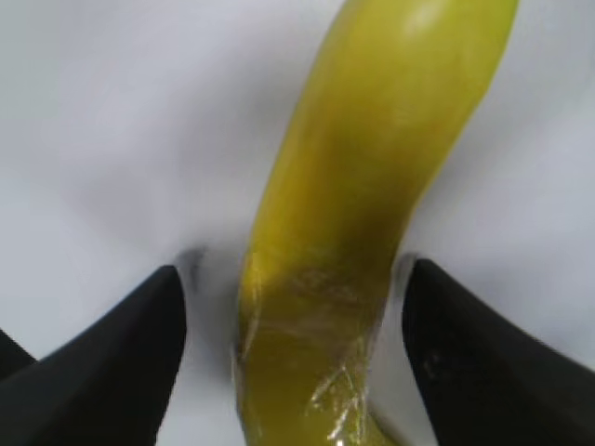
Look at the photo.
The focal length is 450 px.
Q: how about the banana @ (x=372, y=223), is it farther than 5.4 cm from the camera
A: yes
Q: Given 7 cm, is the spot at (x=32, y=264) nearer the camera than that?
A: no
Q: How far from the camera would you say the spot at (x=476, y=399) is in centimeters?
A: around 8 cm
Q: Quick one: depth of the spot at (x=22, y=54) in centimeters?
A: around 13 cm
Q: Distance between the banana @ (x=372, y=223) and the spot at (x=22, y=54) please
(in centimeters)
A: around 11 cm
Q: The spot at (x=216, y=198) to the spot at (x=32, y=264), how far in centimeters?
A: around 7 cm
